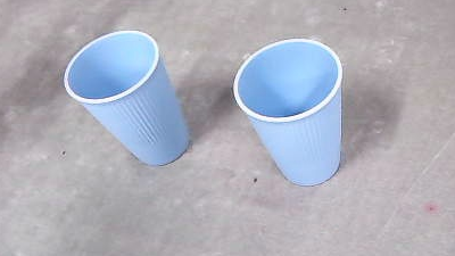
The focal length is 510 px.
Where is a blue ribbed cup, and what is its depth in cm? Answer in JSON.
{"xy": [116, 76], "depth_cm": 46.8}
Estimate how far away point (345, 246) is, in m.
0.418
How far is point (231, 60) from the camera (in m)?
0.556
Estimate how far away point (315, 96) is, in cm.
43.3
